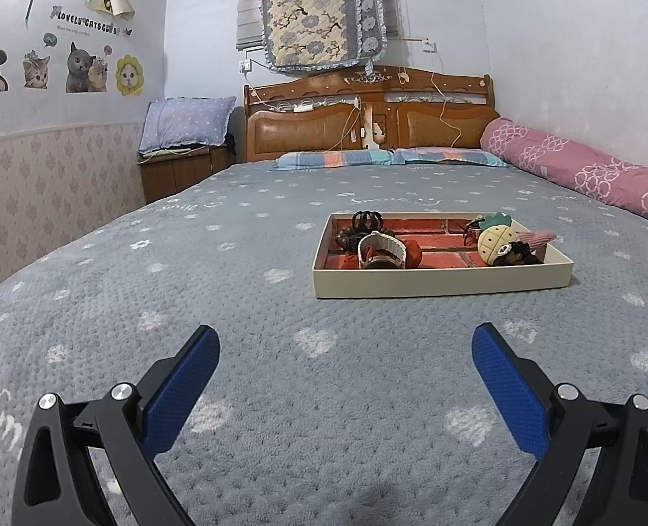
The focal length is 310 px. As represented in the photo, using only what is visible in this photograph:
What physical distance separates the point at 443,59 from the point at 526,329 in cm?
220.7

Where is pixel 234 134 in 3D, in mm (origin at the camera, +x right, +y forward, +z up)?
(-648, 1995, 899)

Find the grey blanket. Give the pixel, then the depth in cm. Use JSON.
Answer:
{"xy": [244, 273], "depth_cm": 41.3}

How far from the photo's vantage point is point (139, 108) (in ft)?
5.581

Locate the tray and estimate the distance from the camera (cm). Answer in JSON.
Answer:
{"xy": [439, 281], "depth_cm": 31.9}

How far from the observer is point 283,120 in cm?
188.7

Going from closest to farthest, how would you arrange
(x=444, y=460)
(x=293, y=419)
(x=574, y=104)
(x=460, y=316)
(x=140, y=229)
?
(x=444, y=460), (x=293, y=419), (x=460, y=316), (x=140, y=229), (x=574, y=104)

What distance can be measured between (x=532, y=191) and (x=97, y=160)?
7.058 feet

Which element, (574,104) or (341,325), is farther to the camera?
(574,104)

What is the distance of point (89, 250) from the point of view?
1.748 ft

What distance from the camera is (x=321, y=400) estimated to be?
0.690ft

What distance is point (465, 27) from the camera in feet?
5.217

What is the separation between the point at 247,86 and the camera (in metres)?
1.892

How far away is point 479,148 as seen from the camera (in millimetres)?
1734

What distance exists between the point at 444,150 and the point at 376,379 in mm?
1676

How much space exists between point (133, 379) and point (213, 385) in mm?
76

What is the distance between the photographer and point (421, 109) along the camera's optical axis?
179.4 centimetres

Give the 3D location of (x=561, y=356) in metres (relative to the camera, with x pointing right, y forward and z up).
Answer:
(0.209, 0.206, -0.089)

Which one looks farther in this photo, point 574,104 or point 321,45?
point 321,45
